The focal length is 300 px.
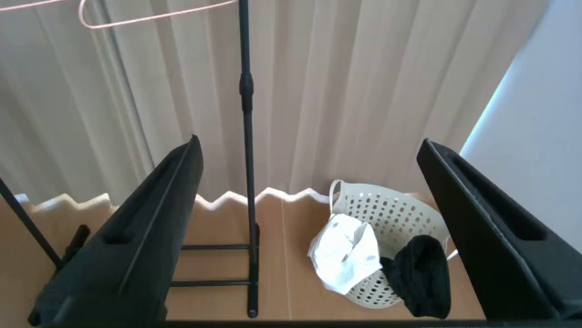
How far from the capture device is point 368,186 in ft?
3.94

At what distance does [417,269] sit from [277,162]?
75.3 centimetres

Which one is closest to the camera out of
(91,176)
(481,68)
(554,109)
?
(554,109)

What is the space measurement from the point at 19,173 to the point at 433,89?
5.848ft

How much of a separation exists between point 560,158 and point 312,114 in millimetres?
858

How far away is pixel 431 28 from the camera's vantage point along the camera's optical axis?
102.2 cm

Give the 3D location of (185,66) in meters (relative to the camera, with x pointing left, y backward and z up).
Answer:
(0.366, -1.021, 0.339)

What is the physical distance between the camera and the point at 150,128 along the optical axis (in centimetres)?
116.1

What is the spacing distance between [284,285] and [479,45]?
1.18 metres

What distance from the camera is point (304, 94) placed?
1.14 metres

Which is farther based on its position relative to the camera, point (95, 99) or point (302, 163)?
point (302, 163)

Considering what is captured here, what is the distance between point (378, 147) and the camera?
136.6 cm

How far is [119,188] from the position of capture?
4.452 feet

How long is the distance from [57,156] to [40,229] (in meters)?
0.37

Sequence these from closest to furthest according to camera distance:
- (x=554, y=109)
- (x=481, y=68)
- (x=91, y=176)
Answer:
(x=554, y=109) < (x=481, y=68) < (x=91, y=176)

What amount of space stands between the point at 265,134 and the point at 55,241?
1.03 metres

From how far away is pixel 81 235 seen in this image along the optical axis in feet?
4.17

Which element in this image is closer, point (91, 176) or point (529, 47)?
point (529, 47)

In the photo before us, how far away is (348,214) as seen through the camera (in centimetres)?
125.6

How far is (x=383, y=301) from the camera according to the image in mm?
1068

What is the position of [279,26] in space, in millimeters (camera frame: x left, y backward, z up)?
(38, -998, 464)

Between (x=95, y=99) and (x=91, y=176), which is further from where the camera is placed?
(x=91, y=176)

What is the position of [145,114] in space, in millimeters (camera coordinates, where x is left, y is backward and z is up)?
(555, -1119, 188)
